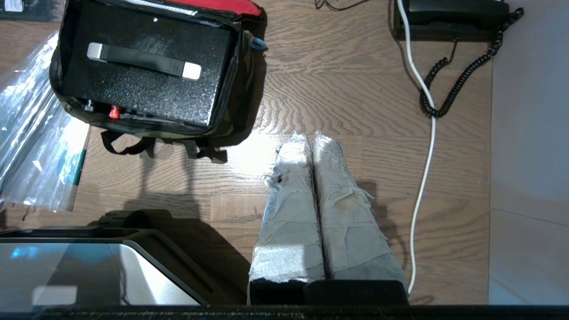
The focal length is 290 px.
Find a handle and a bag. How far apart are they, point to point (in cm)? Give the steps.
Handle: pixel (101, 52), depth ≈ 47.7 cm
Bag: pixel (153, 70), depth ≈ 47.7 cm
Offset in the image plane ≈ 9.3 cm
Depth offset = 47.7 - 47.7 = 0.0 cm
Total distance = sqrt(offset in the image plane^2 + depth offset^2) = sqrt(9.3^2 + 0.0^2) = 9.3 cm
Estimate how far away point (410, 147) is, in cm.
62.2
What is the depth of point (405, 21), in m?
0.531
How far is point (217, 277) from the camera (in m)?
0.630
